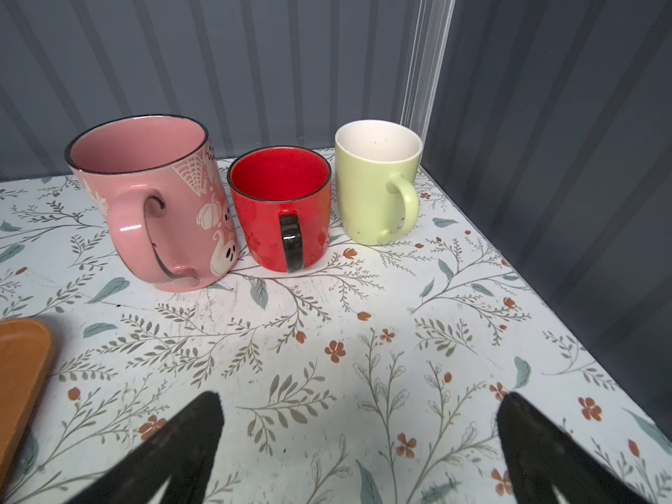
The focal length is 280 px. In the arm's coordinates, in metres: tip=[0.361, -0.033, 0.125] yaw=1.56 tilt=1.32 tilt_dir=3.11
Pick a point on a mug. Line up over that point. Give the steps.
Mug: pixel (167, 245)
Going straight down, the gripper lands at: (343, 488)
Gap right in the image ≈ -0.136 m
Gap up in the image ≈ 0.120 m
Image right, in the arm's axes = (cos(yaw), sin(yaw)) = (cos(1.56), sin(1.56)) = (0.011, 1.000)
Image up, in the arm's axes = (-sin(yaw), cos(yaw)) = (-1.000, 0.011)
Move = gap right × image right + gap up × image up = -0.136 × (0.011, 1.000) + 0.120 × (-1.000, 0.011) = (-0.121, -0.135) m
New position = tip + move = (0.361, -0.033) + (-0.121, -0.135) = (0.240, -0.168) m
Length of the move = √((-0.121)² + (-0.135)²) = 0.181 m
Already lined up (within 0.02 m)? 0.181 ≥ 0.02, so no
